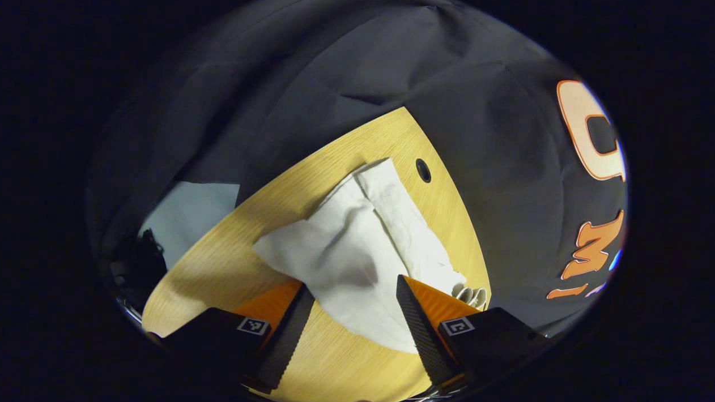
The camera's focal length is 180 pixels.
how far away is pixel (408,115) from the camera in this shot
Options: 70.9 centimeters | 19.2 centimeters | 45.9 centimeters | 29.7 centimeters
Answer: 45.9 centimeters
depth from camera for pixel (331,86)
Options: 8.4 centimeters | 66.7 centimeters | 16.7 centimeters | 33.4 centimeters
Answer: 33.4 centimeters
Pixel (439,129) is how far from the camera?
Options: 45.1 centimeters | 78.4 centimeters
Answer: 45.1 centimeters
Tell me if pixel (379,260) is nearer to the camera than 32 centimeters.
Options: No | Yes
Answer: Yes
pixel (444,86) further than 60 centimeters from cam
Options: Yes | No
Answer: No
